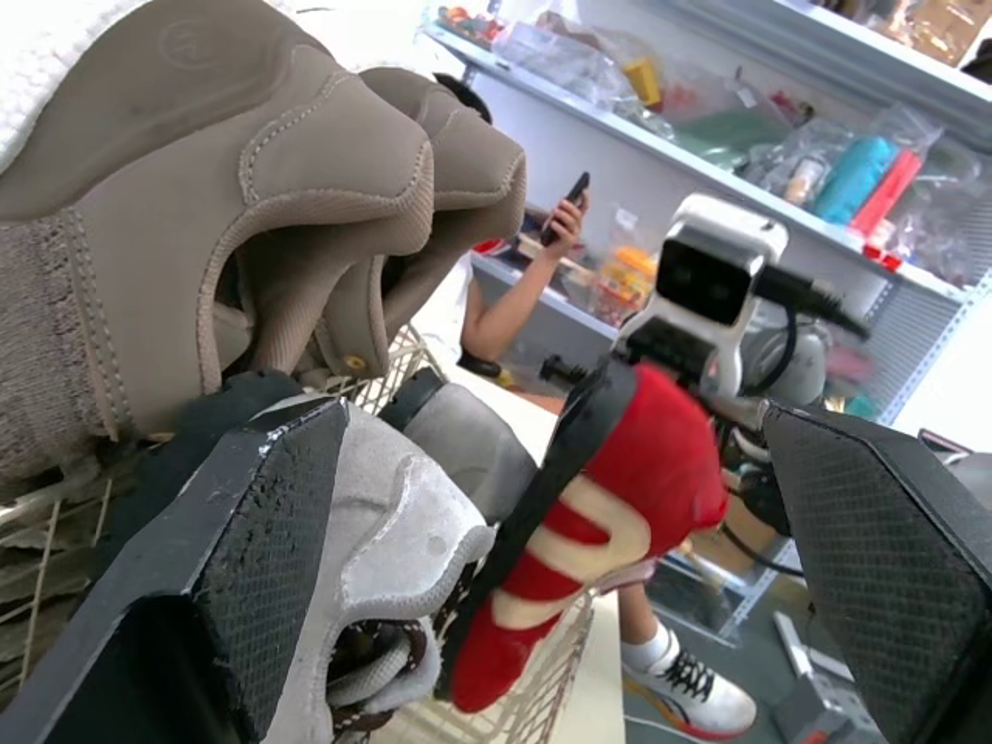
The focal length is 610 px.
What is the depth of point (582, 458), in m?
0.200
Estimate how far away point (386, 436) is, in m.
0.140
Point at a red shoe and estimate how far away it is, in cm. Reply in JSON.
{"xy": [628, 479], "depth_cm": 19.9}
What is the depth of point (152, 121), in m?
0.114
